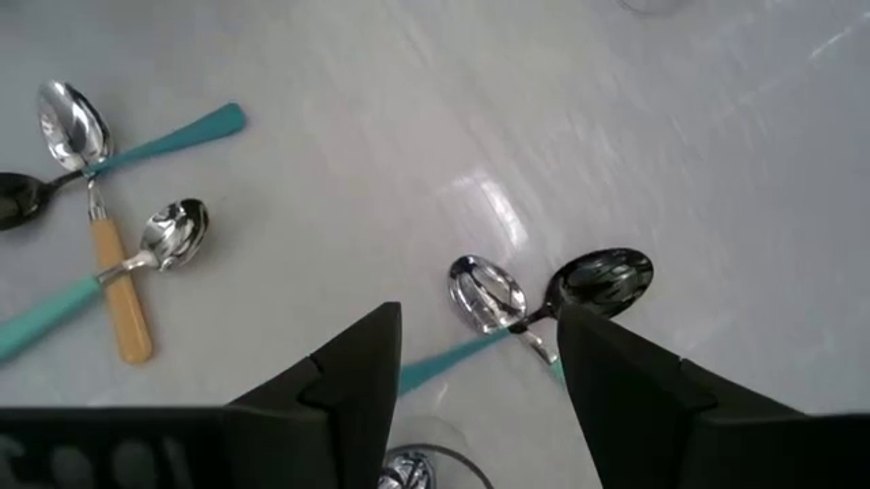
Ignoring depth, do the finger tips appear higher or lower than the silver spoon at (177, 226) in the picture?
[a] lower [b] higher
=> [a]
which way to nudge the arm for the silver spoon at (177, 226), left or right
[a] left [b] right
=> [a]
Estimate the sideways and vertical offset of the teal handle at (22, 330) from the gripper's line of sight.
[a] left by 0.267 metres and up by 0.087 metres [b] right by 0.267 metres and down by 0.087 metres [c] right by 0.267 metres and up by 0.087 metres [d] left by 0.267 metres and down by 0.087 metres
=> [d]
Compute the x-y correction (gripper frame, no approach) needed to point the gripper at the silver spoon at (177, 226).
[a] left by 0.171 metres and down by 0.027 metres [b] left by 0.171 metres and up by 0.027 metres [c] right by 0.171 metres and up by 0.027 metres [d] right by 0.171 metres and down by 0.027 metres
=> [a]
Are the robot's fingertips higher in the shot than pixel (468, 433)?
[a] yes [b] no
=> [a]
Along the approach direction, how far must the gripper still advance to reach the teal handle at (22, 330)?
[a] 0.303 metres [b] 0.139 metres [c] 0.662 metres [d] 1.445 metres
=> [b]
